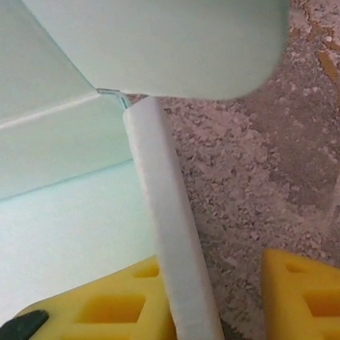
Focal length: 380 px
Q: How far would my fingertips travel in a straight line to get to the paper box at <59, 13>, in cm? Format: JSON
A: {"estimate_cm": 7.1}
